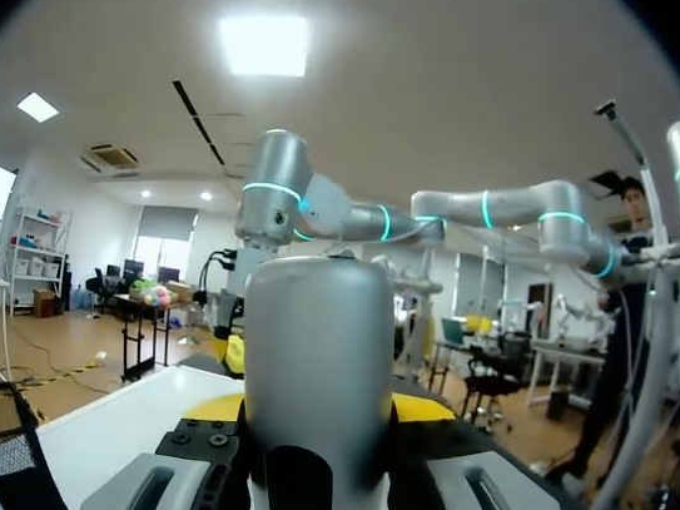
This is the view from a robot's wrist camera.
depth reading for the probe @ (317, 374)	7 cm
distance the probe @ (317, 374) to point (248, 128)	302 cm
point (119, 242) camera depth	407 cm
